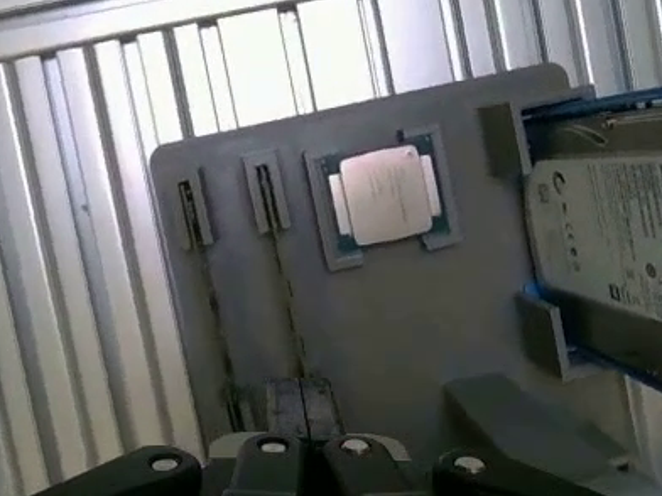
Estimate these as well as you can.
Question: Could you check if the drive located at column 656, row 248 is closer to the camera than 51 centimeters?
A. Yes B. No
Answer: A

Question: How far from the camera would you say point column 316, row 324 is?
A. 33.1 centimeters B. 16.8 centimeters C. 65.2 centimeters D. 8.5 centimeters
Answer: A

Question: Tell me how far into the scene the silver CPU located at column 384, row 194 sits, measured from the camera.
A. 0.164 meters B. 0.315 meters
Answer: B

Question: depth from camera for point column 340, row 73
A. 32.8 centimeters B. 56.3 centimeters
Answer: A

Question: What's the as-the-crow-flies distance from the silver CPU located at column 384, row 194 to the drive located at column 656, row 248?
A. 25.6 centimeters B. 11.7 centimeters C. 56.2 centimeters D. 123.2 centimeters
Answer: B

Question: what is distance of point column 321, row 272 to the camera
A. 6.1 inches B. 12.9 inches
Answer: B

